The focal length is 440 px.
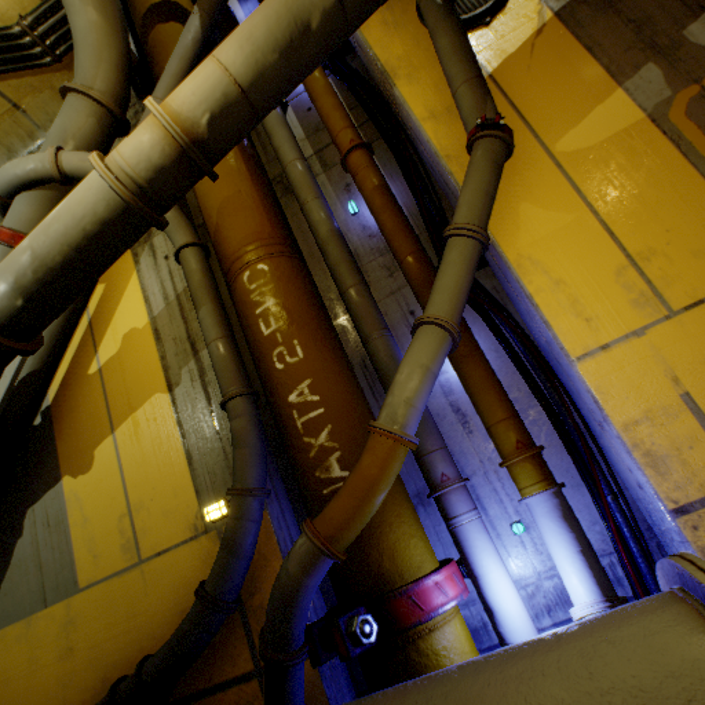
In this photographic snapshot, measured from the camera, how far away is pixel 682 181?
3161mm

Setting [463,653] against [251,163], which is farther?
[251,163]

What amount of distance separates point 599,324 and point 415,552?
1952 millimetres

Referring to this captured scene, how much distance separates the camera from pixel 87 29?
4209mm

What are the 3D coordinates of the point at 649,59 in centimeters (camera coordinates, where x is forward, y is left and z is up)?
(351, -219, 215)

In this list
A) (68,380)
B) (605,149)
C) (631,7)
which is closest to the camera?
(605,149)

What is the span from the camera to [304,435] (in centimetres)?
311

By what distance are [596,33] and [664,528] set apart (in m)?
3.70

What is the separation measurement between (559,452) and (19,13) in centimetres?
638

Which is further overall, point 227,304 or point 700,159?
point 227,304

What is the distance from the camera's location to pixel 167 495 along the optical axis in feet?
11.7

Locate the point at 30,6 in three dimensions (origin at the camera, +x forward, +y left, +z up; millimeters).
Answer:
(4475, 3138, 3349)

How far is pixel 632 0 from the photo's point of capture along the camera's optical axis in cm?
370

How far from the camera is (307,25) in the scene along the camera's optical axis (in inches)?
121

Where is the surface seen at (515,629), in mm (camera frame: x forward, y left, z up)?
(2630, -1008, -1723)

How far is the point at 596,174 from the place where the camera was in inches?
132

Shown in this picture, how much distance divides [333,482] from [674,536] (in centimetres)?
209

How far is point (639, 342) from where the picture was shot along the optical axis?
292 centimetres

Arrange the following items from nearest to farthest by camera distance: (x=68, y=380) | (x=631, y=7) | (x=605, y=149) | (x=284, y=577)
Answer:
1. (x=284, y=577)
2. (x=605, y=149)
3. (x=631, y=7)
4. (x=68, y=380)

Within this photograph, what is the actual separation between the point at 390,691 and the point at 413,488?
5.46 ft

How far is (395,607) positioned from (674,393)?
84.7 inches

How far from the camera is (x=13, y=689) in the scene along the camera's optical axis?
3.44 meters

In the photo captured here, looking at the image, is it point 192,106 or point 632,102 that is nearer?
point 192,106
